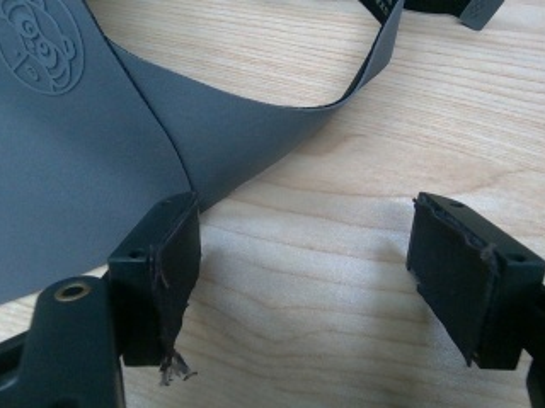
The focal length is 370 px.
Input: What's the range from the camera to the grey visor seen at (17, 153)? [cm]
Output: I'd estimate 10.1 cm.
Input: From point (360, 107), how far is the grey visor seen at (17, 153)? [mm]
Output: Roughly 114 mm in a straight line.
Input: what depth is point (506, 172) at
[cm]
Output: Roughly 12.8 cm.
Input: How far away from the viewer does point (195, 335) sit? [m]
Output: Looks like 0.101 m.
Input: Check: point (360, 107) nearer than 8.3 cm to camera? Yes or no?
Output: No.
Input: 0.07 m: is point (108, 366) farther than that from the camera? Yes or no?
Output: No.
